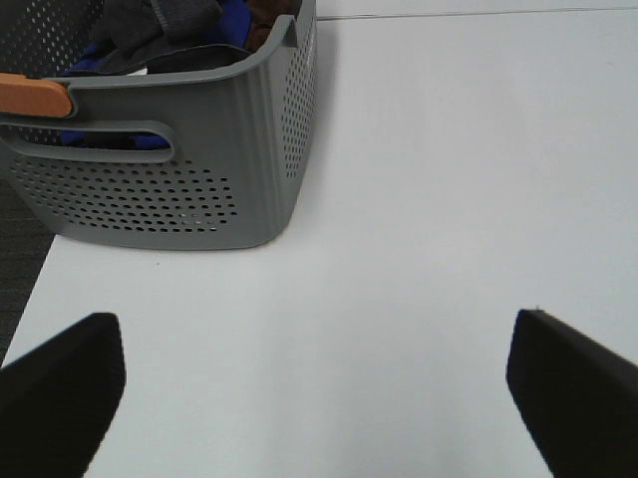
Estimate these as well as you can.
The orange handle grip at pixel (31, 95) within 450 millimeters of the fingers' ends?
yep
Project the fingertip-to-grey perforated basket at pixel (199, 169) vector onto the approach axis: how long is it? A rough figure will do.
roughly 243 millimeters
How far is the grey perforated basket at pixel (199, 169) laterally from where the fingertips are? A rough figure will do.
left 81 millimeters
